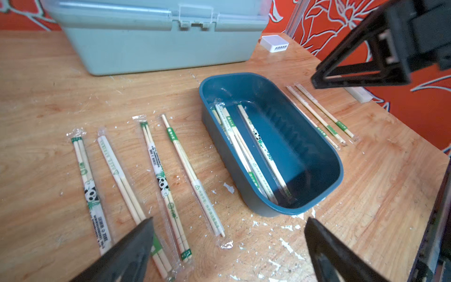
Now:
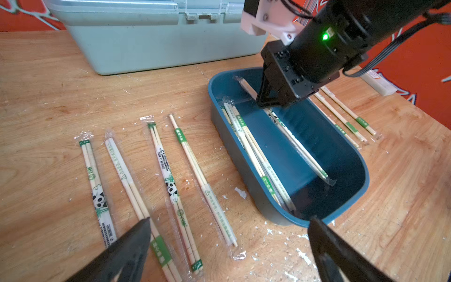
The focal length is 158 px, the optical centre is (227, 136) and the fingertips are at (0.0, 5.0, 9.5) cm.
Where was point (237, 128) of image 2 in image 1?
[227, 128]
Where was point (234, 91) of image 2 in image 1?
[225, 94]
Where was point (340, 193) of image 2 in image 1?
[319, 187]
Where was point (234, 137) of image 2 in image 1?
[224, 136]
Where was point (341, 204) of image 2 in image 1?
[318, 195]
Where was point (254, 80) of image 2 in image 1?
[243, 85]
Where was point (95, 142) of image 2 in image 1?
[87, 139]
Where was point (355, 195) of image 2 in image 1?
[329, 187]
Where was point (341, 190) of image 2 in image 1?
[320, 185]
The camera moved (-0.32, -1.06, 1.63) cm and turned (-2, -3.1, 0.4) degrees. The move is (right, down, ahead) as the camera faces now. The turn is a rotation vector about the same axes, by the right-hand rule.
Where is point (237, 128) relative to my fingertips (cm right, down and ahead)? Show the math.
Match in image 1: (227, 128)
Lens distortion: small
Without the rotation = (227, 128) rotated by (2, 3.1, -0.4) degrees = (235, 122)
Shift in y = 122 - 128 = -6 px, too small to triangulate
Depth ≈ 27.3 cm
Right of the camera = (x - centre x) · depth / focal length = (237 - 227) · 27.3 / 158 = 1.7 cm
Down from the camera = (y - centre y) · depth / focal length = (128 - 136) · 27.3 / 158 = -1.4 cm
From the fingertips = (right, down, depth) - fingertips = (1.7, -1.4, 27.3) - (0.0, 5.0, 9.5) = (1.7, -6.4, 17.8) cm
Is that point where the fingertips would close? no
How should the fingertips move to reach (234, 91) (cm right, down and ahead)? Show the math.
Match in image 1: (225, 94)
Lens distortion: small
Without the rotation = (225, 94) rotated by (2, 3.1, -0.4) degrees = (233, 88)
Shift in y = 88 - 91 = -3 px, too small to triangulate
Depth ≈ 30.7 cm
Right of the camera ≈ 1.4 cm
Down from the camera ≈ -8.3 cm
From the fingertips = (right, down, depth) - fingertips = (1.4, -8.3, 30.7) - (0.0, 5.0, 9.5) = (1.4, -13.3, 21.2) cm
Is that point where the fingertips would close? no
